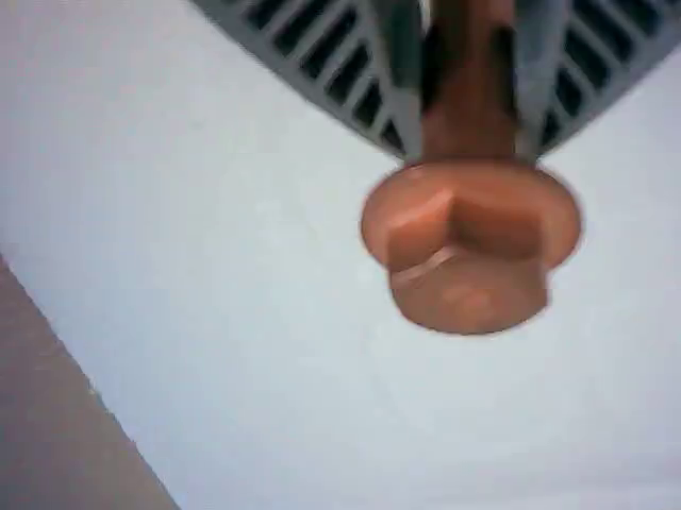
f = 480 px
What is the true 3D distance from point [659, 329] to point [653, 396]? Tell me briefly. Close to 4.3 centimeters.
What is the true 3D distance from point [662, 328] to point [297, 394]? Tell me briefly. Close to 22.7 centimeters.
What is the true 3D distance from point [546, 460] to point [413, 355]? Tell me briefly. Close to 9.1 centimeters.
point [297, 394] further from lens than point [662, 328]
True or false? false
Let me know the depth of point [413, 355]. Tell me briefly. It's about 28.2 centimeters away.
From the camera, how far is point [625, 244]? Tell me briefly. Approximately 27.8 centimeters.
what is distance of point [546, 460] to the camera
Tell me briefly. It's about 26.6 centimeters away.
Compute the depth of point [659, 329] in camera coordinates. Tell me briefly. It's 29.8 centimeters away.
